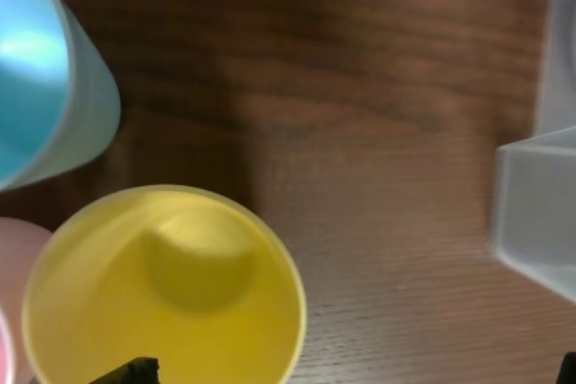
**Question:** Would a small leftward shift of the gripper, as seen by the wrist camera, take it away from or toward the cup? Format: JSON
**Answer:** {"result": "toward"}

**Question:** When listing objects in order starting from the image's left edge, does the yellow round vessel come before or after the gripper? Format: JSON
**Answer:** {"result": "before"}

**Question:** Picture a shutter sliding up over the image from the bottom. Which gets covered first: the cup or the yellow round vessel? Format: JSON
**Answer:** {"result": "the yellow round vessel"}

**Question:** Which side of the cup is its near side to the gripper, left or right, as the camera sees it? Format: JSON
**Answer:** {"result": "right"}

